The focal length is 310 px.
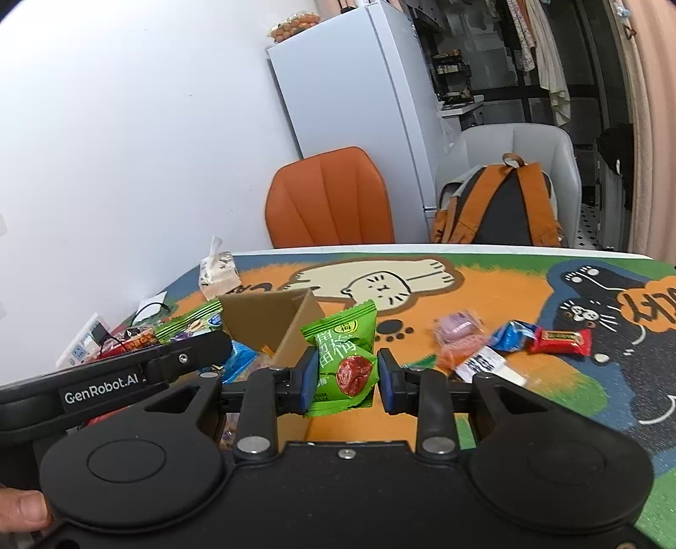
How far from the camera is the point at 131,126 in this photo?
70.4 centimetres

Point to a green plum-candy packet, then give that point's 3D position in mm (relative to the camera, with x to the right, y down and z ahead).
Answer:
(344, 359), at (-1, 35, 134)

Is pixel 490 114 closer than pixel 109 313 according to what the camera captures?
No

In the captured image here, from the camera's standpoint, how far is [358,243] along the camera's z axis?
122.3cm

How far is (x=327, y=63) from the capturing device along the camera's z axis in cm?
100.5

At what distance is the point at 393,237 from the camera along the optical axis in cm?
115.0

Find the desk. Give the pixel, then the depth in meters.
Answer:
[528, 274], 0.422 meters

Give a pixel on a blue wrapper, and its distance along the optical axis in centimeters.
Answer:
[513,336], 30.5 centimeters

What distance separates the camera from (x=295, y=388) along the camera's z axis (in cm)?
9.7

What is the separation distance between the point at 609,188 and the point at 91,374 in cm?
194.1

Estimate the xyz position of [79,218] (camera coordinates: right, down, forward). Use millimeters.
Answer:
(-720, -163, 613)

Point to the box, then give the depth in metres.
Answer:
(270, 324), 0.401 metres

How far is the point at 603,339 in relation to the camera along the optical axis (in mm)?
272

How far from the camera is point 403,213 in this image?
1.235 m

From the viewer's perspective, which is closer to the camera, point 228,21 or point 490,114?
point 228,21

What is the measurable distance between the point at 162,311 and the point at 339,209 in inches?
29.39

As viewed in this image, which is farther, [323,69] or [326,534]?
[323,69]

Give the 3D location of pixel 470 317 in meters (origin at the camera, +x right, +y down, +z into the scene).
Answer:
(0.148, 0.046, 0.355)

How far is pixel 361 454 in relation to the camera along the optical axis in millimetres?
56

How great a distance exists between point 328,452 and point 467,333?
0.319 m

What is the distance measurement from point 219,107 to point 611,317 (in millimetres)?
1234

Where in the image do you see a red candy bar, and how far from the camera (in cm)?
[559,341], 28.0 cm
